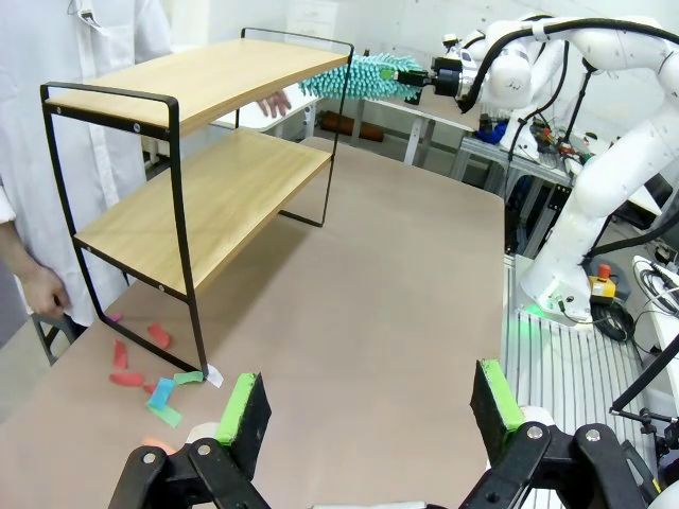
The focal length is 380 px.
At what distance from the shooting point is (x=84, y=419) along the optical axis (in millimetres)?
387

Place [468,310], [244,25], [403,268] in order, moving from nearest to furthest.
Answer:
[468,310] → [403,268] → [244,25]

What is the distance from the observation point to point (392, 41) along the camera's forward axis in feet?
9.449

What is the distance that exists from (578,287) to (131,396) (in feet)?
3.215

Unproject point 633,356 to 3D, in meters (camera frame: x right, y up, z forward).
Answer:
(0.787, -0.259, 0.814)

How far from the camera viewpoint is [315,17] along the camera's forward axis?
203.7cm

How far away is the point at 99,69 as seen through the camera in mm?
503

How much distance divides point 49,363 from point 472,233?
1.606 m

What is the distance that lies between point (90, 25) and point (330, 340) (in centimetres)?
64.7

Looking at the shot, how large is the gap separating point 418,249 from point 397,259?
6.2 centimetres

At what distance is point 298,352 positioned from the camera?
0.540 meters

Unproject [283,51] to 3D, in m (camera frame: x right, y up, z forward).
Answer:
(-0.089, 0.310, 0.507)

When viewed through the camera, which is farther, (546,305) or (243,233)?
(546,305)

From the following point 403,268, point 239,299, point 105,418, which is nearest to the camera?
point 105,418

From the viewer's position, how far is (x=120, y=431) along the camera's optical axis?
39.1 cm

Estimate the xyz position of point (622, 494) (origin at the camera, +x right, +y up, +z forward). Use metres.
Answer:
(0.067, -0.056, 0.062)

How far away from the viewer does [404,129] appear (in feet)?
10.922

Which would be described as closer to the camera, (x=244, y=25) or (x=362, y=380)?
(x=362, y=380)

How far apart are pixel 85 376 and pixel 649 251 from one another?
347.2 centimetres

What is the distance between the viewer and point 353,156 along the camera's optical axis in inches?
41.39

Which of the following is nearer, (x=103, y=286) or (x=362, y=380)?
(x=362, y=380)

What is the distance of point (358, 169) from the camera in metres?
0.995

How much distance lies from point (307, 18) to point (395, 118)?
1435 mm
